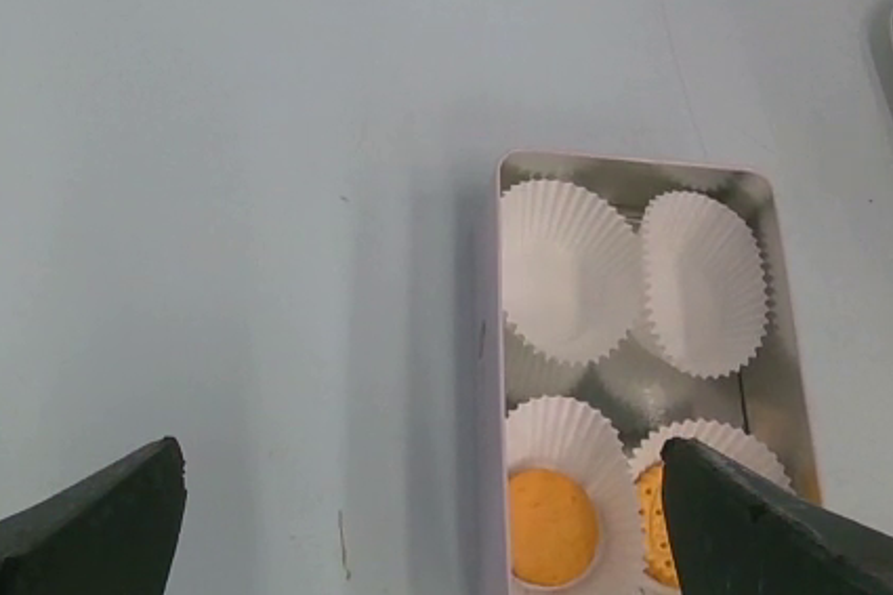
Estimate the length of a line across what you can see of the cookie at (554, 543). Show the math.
Actual span ≈ 4.3 cm
Edges: (554, 472), (554, 587)
Apparent span = 587 - 472 = 115 px
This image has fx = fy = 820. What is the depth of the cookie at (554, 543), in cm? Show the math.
Depth = focal length × actual span / apparent span = 820 × 4.3 / 115 = 30.7 cm
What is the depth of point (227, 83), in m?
0.363
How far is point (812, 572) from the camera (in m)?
0.091
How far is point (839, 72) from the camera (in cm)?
41.5
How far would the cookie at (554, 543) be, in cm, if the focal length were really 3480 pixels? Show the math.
Depth = focal length × actual span / apparent span = 3480 × 4.3 / 115 = 130.1 cm
